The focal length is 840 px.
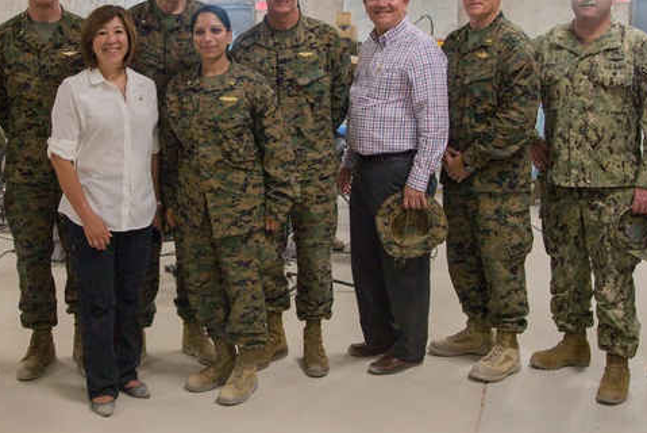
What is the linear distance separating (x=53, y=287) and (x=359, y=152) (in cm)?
145

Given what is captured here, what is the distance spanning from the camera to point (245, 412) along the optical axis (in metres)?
3.32

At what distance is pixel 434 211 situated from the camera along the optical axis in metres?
3.45

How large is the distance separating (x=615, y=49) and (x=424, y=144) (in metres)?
0.82

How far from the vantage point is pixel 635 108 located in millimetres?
3429

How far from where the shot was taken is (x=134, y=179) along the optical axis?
311cm

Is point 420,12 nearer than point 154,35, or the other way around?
point 154,35

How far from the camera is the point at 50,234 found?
355 centimetres

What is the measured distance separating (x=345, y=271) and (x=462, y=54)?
2318 millimetres

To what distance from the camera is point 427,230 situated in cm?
350

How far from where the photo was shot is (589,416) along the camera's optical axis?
3346 millimetres

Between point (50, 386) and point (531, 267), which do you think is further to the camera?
point (531, 267)

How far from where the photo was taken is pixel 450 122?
3.63 meters

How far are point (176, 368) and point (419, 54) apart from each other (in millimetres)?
1729

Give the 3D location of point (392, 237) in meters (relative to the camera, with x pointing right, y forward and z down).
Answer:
(0.27, 3.46, 0.08)

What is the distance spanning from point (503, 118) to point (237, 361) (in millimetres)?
1458

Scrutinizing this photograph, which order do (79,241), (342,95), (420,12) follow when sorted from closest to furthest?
(79,241) < (342,95) < (420,12)

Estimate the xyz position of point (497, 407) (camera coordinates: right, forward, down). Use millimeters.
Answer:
(664, 3410, 735)

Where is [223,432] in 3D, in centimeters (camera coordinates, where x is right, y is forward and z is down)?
(-37, 313, 79)

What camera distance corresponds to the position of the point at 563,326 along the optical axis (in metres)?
3.75

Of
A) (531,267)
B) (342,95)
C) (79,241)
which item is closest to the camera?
(79,241)

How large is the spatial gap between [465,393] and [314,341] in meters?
0.66
